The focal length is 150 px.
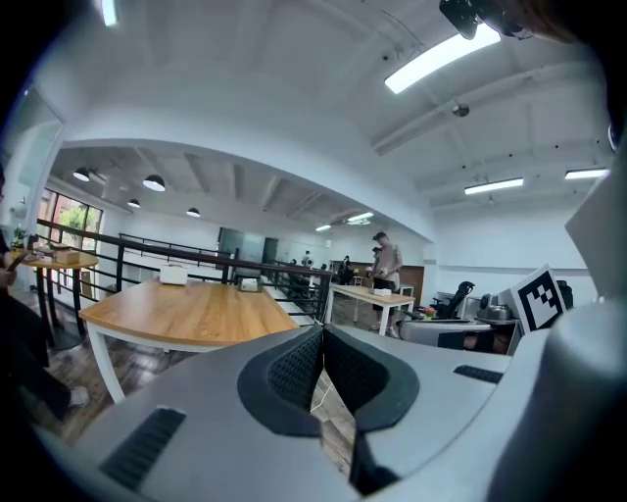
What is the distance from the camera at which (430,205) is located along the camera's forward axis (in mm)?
3733

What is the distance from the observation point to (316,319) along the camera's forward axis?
6.820 feet

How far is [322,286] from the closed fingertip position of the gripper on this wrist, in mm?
2035

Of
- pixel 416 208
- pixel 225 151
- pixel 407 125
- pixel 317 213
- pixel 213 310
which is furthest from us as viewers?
pixel 317 213

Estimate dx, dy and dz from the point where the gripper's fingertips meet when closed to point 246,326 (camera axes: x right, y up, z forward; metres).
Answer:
(-0.349, -0.301, 0.506)

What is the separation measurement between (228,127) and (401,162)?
3311 millimetres

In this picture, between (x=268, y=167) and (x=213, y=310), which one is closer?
(x=213, y=310)

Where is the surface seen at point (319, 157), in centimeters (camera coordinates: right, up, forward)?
(1.4, 141.1, 202.9)

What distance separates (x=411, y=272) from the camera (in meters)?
4.57

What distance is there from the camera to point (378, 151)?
8.533 ft

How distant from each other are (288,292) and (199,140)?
133.29 inches

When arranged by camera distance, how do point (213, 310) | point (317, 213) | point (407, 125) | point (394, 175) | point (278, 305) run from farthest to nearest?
1. point (317, 213)
2. point (394, 175)
3. point (407, 125)
4. point (278, 305)
5. point (213, 310)

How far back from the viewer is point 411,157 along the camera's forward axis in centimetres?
255.6

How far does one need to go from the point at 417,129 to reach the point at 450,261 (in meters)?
3.45

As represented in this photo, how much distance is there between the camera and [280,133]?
5.730 ft

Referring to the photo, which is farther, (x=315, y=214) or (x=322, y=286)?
(x=315, y=214)

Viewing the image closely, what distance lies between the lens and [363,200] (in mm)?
2375

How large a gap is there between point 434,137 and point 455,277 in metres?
3.54

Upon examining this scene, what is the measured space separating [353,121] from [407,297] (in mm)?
3204

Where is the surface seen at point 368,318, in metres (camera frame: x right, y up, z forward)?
(1.184, -1.604, 3.261)

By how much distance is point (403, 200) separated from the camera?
298.7 cm

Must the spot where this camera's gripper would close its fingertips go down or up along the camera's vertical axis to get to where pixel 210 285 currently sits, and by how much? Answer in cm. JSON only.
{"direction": "down", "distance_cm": 25.9}

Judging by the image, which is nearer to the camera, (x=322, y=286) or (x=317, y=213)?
(x=322, y=286)

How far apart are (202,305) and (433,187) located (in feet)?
15.40

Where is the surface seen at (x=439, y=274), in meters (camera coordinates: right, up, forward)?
(3.526, -0.684, 3.638)

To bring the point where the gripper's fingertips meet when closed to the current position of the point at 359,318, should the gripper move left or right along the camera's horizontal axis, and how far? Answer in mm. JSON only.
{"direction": "right", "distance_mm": 919}

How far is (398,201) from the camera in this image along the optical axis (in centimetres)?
289.0
